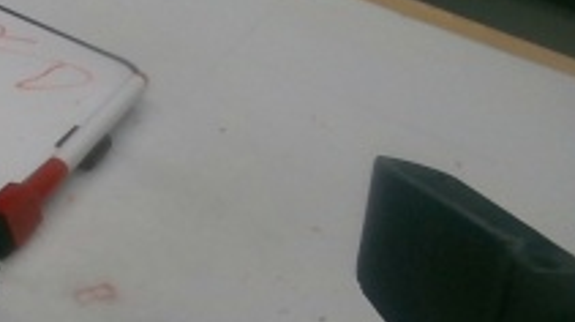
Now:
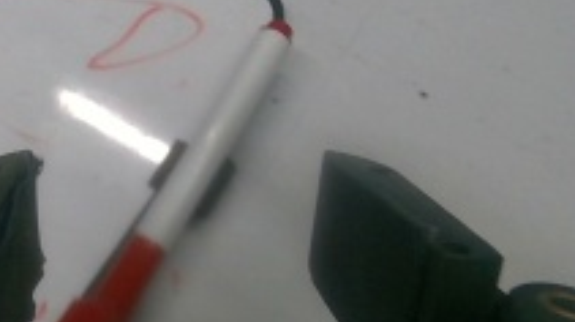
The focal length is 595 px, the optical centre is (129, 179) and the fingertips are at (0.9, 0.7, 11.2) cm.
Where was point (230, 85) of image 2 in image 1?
[109, 102]
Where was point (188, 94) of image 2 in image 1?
[80, 107]
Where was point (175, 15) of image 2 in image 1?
[74, 70]
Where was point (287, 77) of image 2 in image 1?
[141, 111]
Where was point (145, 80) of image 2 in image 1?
[53, 97]
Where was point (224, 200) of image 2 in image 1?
[102, 162]
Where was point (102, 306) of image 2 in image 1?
[28, 189]
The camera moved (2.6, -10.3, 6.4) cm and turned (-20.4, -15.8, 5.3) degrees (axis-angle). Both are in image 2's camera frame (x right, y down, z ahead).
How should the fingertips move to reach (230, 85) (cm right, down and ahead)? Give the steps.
In image 1: (109, 102)
Lens distortion: small
Without the rotation = (109, 102) rotated by (20.4, 15.8, -5.3) degrees = (266, -147)
Disparity in y = -147 - 85 = -232 px
Pixels from centre = -147 - 179 = -326 px
Depth = (focal length * move down - pixels from centre * move ahead) / disparity = (595 * (-10.3) - (-326) * 6.4) / (-232) = (-6128.5 - (-2086.4)) / (-232) = -4042.1 / (-232) = 17.4 cm
Right of the camera = (x - centre x) * depth / focal length = (230 - 129) * 17.4 / 595 = 3.0 cm
Down from the camera = (y - centre y) * depth / focal length = (85 - 179) * 17.4 / 595 = -2.7 cm
Offset = (right, down, depth) - fingertips = (3.0, -2.7, 17.4) - (0.9, 0.7, 11.2) = (2.1, -3.4, 6.2) cm
Would closing now pinch that exact spot? no
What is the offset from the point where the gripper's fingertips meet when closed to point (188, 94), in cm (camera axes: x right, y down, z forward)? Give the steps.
In image 1: (80, 107)
Lens distortion: small
Without the rotation = (80, 107) rotated by (20.4, 15.8, -5.3) degrees = (233, -135)
Disparity in y = -135 - 94 = -229 px
Pixels from centre = -135 - 179 = -314 px
Depth = (focal length * move down - pixels from centre * move ahead) / disparity = (595 * (-10.3) - (-314) * 6.4) / (-229) = (-6128.5 - (-2009.6)) / (-229) = -4118.9 / (-229) = 18.0 cm
Right of the camera = (x - centre x) * depth / focal length = (188 - 129) * 18.0 / 595 = 1.8 cm
Down from the camera = (y - centre y) * depth / focal length = (94 - 179) * 18.0 / 595 = -2.6 cm
Offset = (right, down, depth) - fingertips = (1.8, -2.6, 18.0) - (0.9, 0.7, 11.2) = (0.9, -3.3, 6.8) cm
Would closing now pinch that exact spot? no
